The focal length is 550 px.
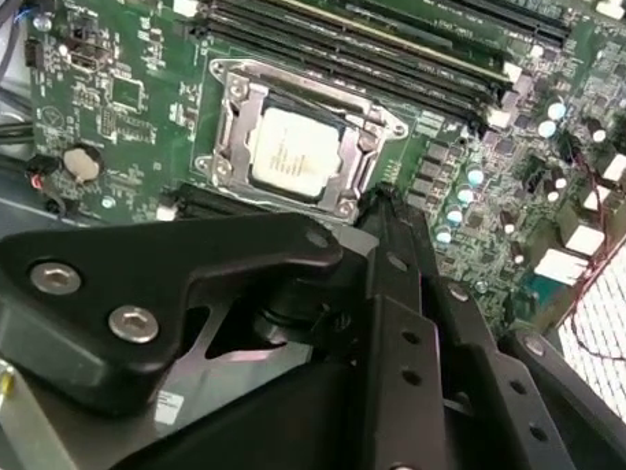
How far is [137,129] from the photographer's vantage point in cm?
30.3

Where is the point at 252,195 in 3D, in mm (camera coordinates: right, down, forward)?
(-33, -22, 309)

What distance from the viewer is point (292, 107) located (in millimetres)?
273

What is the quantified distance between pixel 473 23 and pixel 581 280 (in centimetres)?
13.9

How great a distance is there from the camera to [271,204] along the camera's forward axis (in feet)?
1.028

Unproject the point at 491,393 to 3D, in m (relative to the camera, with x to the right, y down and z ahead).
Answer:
(0.029, 0.026, 0.086)

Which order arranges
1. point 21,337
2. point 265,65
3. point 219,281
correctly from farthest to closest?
point 265,65, point 219,281, point 21,337

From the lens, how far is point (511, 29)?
237 mm

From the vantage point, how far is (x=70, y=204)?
341 millimetres

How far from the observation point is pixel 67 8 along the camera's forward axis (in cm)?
27.2

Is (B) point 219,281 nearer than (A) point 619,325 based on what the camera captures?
Yes

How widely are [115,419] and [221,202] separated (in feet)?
0.820

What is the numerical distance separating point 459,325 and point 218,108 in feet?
0.695

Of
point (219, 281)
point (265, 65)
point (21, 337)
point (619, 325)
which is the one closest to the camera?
point (21, 337)

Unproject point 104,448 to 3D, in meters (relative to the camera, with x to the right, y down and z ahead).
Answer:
(-0.026, 0.027, 0.069)

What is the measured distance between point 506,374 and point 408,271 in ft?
0.115

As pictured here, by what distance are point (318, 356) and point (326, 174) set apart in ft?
0.620

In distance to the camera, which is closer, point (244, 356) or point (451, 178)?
point (244, 356)

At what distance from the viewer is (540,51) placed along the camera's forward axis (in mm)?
240

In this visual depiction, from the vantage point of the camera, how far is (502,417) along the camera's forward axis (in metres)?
0.081

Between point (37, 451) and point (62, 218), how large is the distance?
291 mm

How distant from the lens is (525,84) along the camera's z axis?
248mm
